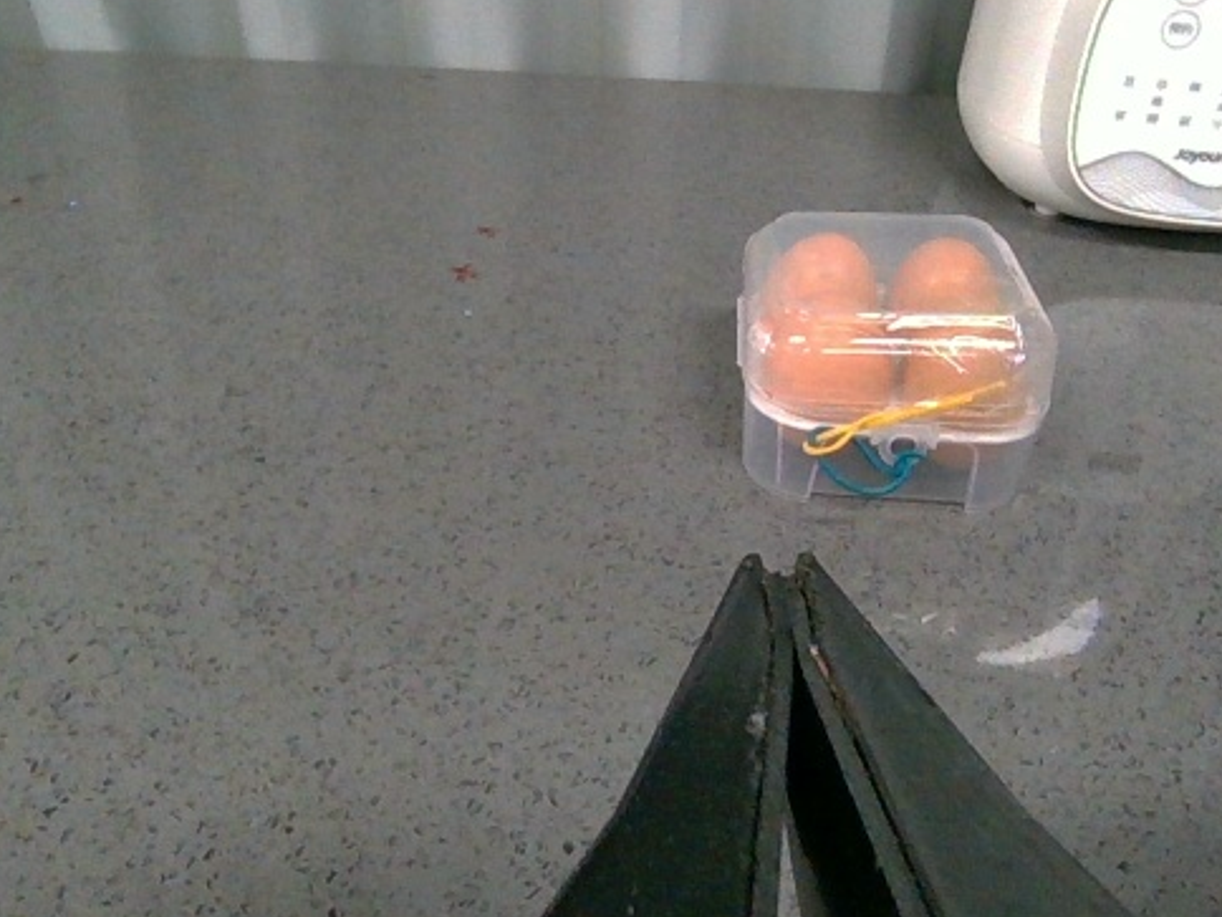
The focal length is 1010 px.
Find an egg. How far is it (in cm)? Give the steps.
Position in the image: (945, 276)
Edges: (895, 275), (996, 275)
Span in pixels = 996 - 895 = 101 px
True span ~ 3.4 cm
Distance = focal length * true span / span in pixels = 1010 * 3.4 / 101 = 34.0 cm
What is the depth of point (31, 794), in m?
0.233
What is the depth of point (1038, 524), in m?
0.334
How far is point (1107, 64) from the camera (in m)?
0.477
